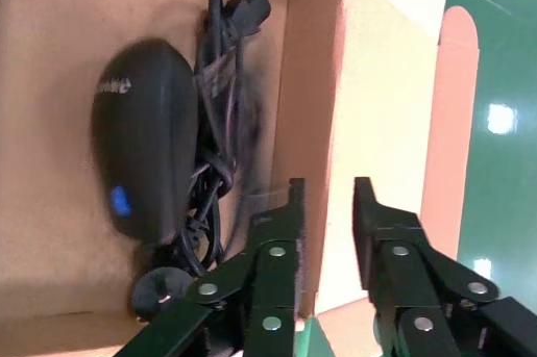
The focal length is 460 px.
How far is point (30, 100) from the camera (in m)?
0.224
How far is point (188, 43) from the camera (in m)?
0.270
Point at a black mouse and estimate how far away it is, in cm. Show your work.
Location: (144, 118)
Endpoints: (136, 238), (150, 40)
Apparent size = sqrt((150 - 136)**2 + (238 - 40)**2) = 198 px
True size ~ 9.7 cm
Distance from the camera = focal length * true size / apparent size = 460 * 9.7 / 198 = 22.5 cm
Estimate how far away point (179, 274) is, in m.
0.245
